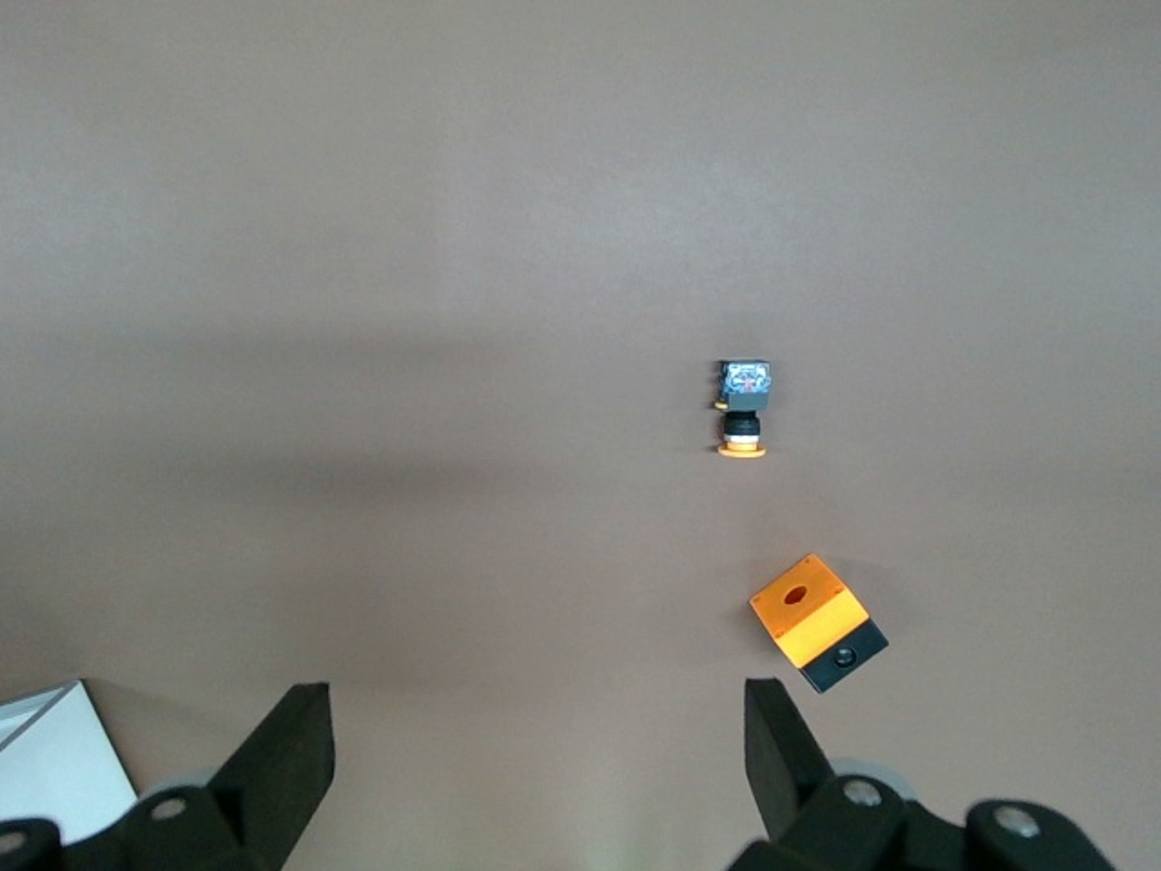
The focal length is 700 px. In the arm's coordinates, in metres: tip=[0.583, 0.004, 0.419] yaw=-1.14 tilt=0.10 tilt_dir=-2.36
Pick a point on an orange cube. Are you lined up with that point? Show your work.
Orange cube: at (817, 619)
Going straight down, the gripper lands at: (548, 404)
Error right in the image ≈ 0.210 m
Error up in the image ≈ -0.167 m
Image right, in the arm's axes = (cos(yaw), sin(yaw)) = (cos(-1.14), sin(-1.14)) = (0.418, -0.909)
Image up, in the arm's axes = (-sin(yaw), cos(yaw)) = (0.909, 0.418)
Move = error right × image right + error up × image up = 0.210 × (0.418, -0.909) + (-0.167) × (0.909, 0.418) = (-0.064, -0.261) m
Target = tip + move = (0.583, 0.004) + (-0.064, -0.261) = (0.519, -0.257) m
Distance to move = √((-0.064)² + (-0.261)²) = 0.269 m
Lined up (within 0.02 m)? 0.269 ≥ 0.02, so no
